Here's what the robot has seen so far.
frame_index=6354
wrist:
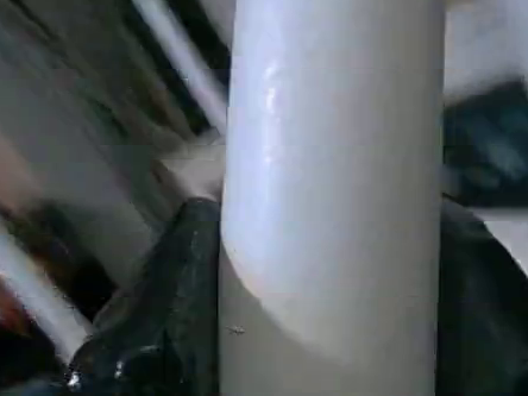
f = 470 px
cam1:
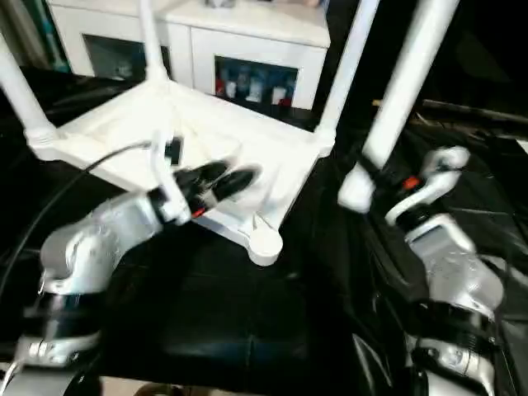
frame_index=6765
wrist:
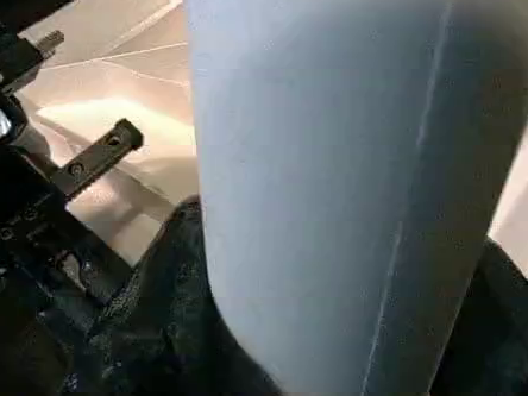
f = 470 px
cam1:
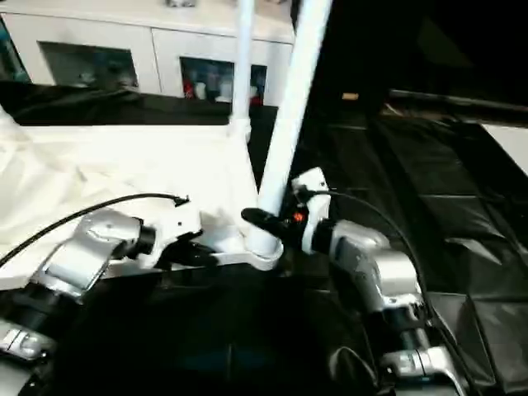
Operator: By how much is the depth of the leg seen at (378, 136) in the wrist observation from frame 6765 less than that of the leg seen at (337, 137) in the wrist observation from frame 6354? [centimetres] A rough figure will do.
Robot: 3 centimeters.
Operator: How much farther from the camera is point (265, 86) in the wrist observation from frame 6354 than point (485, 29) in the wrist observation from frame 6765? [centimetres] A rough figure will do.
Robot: 4 centimeters.
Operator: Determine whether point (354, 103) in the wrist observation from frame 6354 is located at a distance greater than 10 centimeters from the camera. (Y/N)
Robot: N.
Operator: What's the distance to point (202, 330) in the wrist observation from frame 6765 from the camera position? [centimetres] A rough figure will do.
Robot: Approx. 7 centimeters.
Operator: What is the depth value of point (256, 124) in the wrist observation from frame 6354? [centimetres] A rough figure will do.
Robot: Approx. 8 centimeters.
